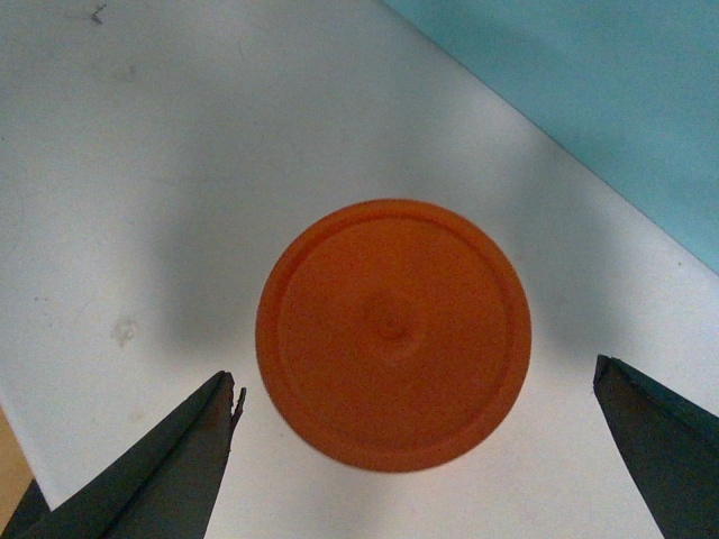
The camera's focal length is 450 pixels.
gripper approach offset of the blue box near (x=607, y=90):
6.3 centimetres.
the blue box near (x=607, y=90) lateral side vs the fingertips:
Right.
fingertip aim correction toward the orange cylinder near (x=394, y=332):
Left by 0.2 centimetres, up by 2.4 centimetres.
up/down move to align with the blue box near (x=607, y=90) (tool frame):
Up by 5.2 centimetres.
camera range to the orange cylinder near (x=394, y=332):
7.4 centimetres.
